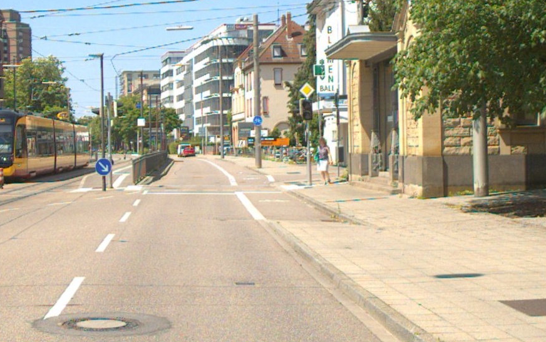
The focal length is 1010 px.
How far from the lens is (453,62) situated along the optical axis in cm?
1943

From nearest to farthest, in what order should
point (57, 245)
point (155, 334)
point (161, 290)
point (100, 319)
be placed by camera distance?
point (155, 334) → point (100, 319) → point (161, 290) → point (57, 245)

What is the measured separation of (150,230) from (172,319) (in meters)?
9.70

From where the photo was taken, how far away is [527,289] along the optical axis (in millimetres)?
10435

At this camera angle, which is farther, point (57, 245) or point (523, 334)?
point (57, 245)

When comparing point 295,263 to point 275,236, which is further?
point 275,236

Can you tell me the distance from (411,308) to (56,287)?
408cm

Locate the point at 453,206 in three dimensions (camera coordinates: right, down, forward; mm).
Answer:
(4017, 737, 23047)

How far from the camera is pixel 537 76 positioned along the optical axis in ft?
65.9

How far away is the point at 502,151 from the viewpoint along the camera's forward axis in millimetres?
26656

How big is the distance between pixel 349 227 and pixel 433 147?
26.6 ft

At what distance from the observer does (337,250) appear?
14767 mm

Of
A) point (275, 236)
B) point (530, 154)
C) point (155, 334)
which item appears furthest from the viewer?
point (530, 154)

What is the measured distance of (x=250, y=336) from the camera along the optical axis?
333 inches

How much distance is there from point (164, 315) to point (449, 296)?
2.77 metres

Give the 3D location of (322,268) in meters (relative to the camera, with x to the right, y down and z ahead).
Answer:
(0.63, 1.20, 13.21)

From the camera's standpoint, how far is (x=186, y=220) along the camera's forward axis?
70.4ft

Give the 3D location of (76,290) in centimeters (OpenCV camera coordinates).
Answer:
(-217, 125, 1108)

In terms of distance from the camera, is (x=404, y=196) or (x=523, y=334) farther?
(x=404, y=196)

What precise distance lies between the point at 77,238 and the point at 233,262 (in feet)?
15.1

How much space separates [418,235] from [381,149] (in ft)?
57.4

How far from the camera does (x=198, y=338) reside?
8341 millimetres

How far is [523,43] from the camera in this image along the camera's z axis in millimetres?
19645
